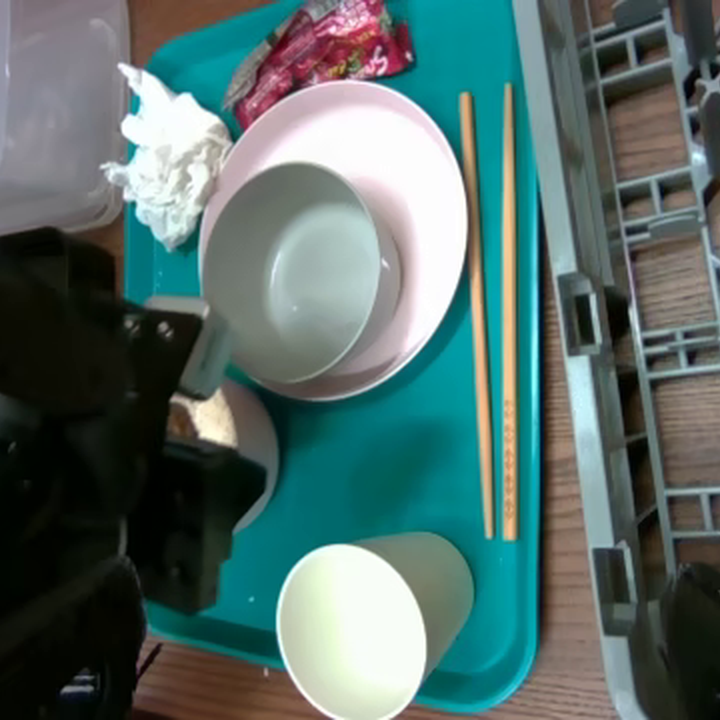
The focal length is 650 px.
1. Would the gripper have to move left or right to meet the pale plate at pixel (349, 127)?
I'm going with left.
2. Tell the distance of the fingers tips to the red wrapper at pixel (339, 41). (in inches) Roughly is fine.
That's about 14 in.
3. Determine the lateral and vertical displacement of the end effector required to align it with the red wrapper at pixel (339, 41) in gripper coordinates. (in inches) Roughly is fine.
It's 2 in left and 3 in up in the gripper's frame.
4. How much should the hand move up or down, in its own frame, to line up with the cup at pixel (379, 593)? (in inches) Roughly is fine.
For the arm to point straight at the cup at pixel (379, 593), its up/down shift in gripper coordinates is 6 in down.
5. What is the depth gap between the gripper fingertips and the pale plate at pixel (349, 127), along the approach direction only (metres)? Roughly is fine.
0.33 m from the fingertips.
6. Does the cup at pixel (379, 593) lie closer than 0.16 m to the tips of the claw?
Nope.
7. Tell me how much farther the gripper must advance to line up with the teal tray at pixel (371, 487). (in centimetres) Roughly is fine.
Roughly 24 cm.
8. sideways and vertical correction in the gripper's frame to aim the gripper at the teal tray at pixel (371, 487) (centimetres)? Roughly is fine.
To center the teal tray at pixel (371, 487) on the tool axis, the gripper moves 2 cm left and 15 cm down.
